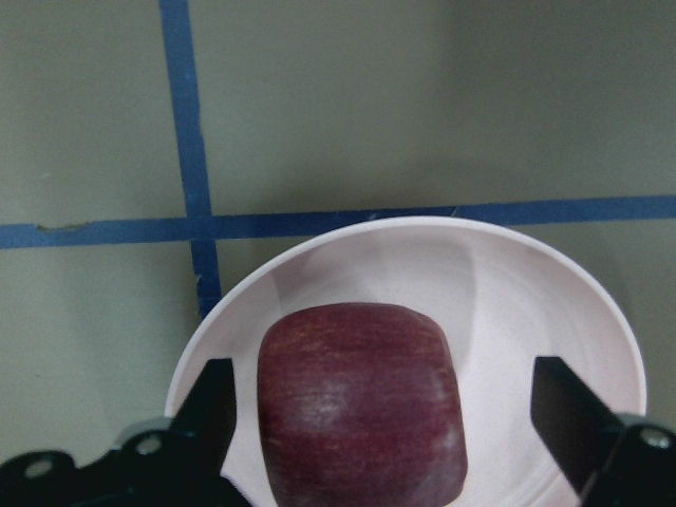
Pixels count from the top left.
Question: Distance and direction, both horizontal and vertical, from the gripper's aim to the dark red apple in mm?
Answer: 7 millimetres left; 4 millimetres down

